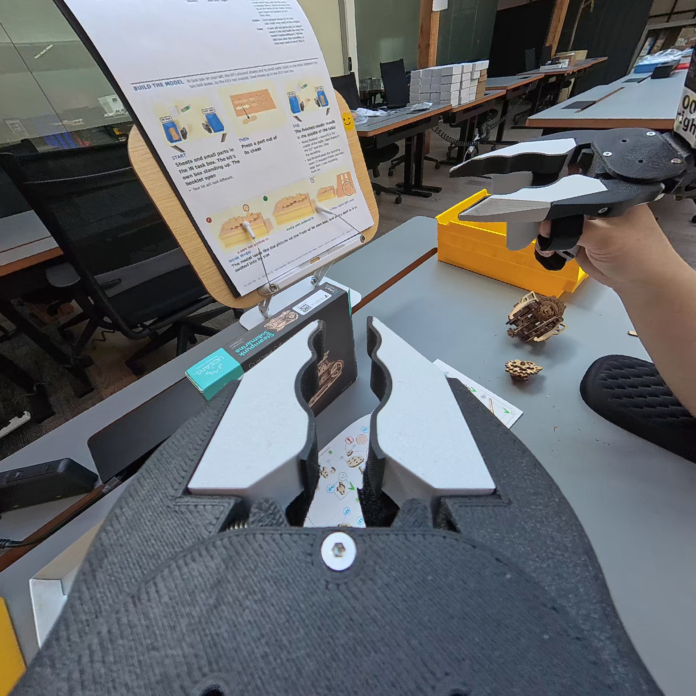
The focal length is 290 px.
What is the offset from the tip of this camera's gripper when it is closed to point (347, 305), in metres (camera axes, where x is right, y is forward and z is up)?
(0.000, 0.203, 0.037)

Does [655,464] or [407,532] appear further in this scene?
[655,464]

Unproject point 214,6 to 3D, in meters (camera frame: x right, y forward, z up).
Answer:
(-0.161, 0.351, 0.410)

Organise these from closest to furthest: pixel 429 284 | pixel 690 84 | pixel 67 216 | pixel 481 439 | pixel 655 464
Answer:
pixel 481 439, pixel 690 84, pixel 655 464, pixel 429 284, pixel 67 216

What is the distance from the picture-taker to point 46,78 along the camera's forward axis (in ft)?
8.517

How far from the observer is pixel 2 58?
2.406m

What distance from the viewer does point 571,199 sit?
0.716 ft

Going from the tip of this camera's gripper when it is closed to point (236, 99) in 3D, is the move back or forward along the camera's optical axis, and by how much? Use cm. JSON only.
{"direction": "forward", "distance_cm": 21.3}

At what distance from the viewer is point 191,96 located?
337 mm

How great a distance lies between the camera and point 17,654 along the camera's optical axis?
265mm

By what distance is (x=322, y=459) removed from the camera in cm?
36.9

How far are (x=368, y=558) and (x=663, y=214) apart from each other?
3.503m

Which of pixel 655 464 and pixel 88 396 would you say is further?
pixel 88 396

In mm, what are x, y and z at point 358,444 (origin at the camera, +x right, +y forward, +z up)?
(13, 374, -124)

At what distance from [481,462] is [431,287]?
59.7cm

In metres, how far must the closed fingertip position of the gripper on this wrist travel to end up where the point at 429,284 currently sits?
0.530

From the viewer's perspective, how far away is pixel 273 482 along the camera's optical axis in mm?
67

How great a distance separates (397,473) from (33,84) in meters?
4.403

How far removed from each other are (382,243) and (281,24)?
0.469 m

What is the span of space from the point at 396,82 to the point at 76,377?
4.185 metres

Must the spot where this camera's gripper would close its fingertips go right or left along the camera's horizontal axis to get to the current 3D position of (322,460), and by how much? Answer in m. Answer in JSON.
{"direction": "left", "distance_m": 0.032}

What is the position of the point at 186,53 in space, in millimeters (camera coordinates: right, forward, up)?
(-184, 332, 335)

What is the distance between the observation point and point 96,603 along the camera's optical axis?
0.048 metres

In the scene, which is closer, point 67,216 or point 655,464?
point 655,464

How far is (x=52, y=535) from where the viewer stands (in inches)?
13.47

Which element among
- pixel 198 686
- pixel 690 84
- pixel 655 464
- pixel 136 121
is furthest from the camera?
pixel 655 464

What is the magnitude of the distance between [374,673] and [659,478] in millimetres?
457
